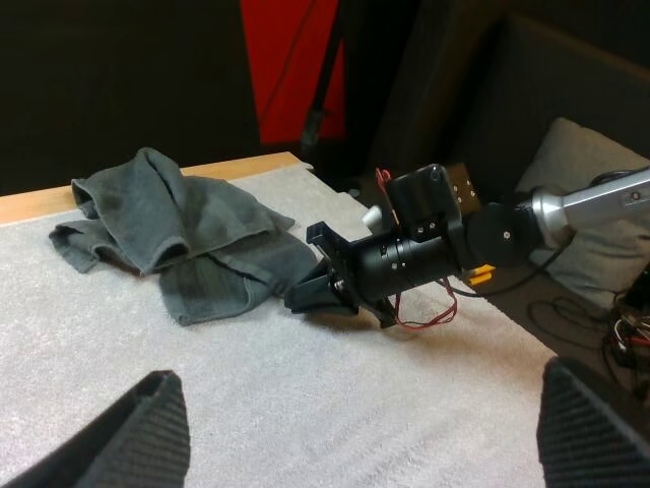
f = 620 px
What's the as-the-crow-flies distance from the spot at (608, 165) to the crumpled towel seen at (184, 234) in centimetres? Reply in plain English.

From the spot at (608, 165) to the crumpled towel seen at (184, 234) it is 90.7 cm.

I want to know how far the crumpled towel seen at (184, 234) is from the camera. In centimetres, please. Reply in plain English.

From where the picture was taken, the crumpled towel seen at (184, 234) is about 65.5 cm away.

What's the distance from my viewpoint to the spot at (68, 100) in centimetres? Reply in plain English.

Along the camera's viewing axis, the spot at (68, 100) is 123.1 cm out.

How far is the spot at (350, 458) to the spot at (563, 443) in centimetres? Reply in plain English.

The real-world distance between the spot at (350, 458) and the spot at (563, 443) is approximately 46.5 cm.

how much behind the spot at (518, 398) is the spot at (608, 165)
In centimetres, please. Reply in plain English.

Depth-wise, the spot at (608, 165) exceeds the spot at (518, 398) by 56.3 cm.

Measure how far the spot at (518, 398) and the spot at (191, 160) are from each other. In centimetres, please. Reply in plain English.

The 3D distance between the spot at (518, 398) and the spot at (191, 160) comes to 110.6 cm.

